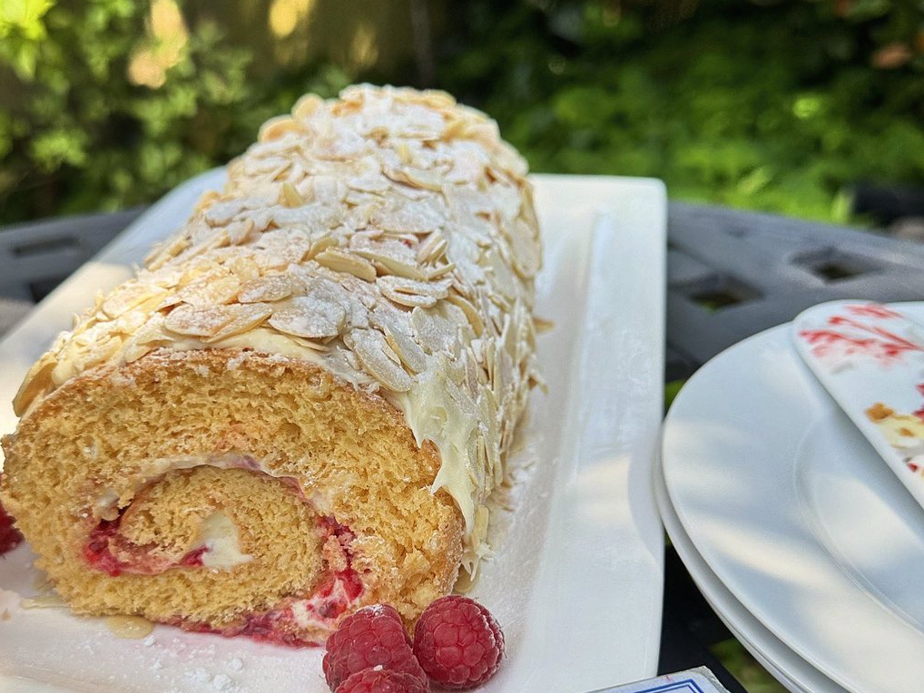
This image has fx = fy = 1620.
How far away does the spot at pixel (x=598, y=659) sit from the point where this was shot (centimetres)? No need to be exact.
30
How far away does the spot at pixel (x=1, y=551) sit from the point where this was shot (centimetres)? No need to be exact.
36
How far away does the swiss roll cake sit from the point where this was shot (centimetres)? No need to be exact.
32
